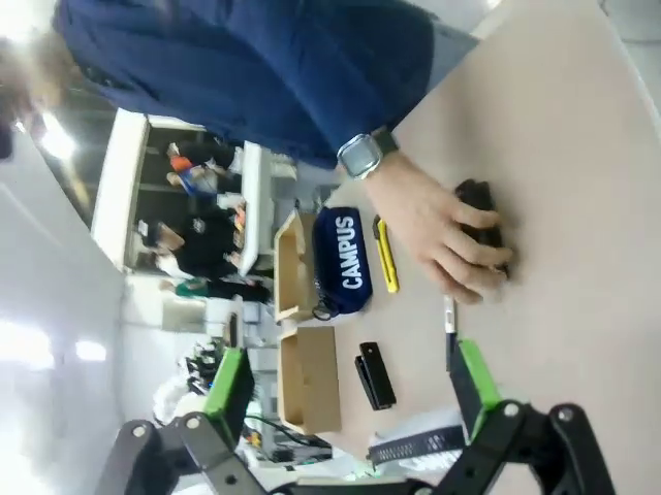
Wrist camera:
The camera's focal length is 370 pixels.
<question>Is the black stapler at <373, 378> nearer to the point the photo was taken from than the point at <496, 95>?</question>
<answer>no</answer>
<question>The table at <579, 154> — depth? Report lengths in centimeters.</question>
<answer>27.9 centimeters</answer>
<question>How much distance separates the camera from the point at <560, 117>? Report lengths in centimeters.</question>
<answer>29.9 centimeters</answer>
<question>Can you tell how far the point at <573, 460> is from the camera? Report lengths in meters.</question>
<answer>0.078 meters</answer>
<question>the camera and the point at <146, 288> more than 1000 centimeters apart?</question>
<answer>no</answer>
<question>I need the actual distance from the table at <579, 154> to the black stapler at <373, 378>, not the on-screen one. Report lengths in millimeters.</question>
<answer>459 millimeters</answer>
